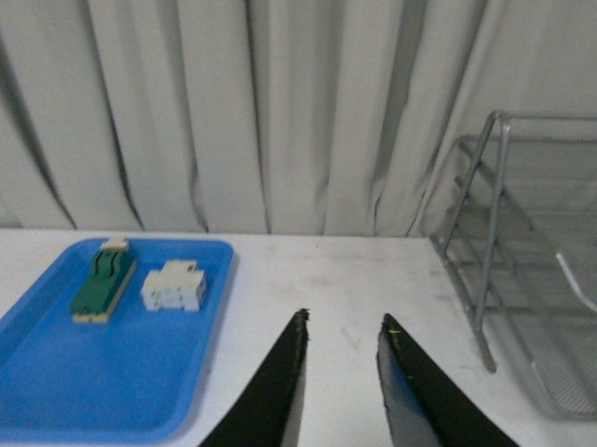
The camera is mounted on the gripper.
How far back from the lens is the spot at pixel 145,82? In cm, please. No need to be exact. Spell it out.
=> fifty-three centimetres
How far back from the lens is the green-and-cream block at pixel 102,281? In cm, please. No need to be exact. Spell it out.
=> fifty-five centimetres
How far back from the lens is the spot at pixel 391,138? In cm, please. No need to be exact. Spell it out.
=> fifty-eight centimetres
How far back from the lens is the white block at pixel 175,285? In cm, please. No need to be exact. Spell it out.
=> fifty-three centimetres
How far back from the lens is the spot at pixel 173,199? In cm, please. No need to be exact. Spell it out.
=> sixty-four centimetres
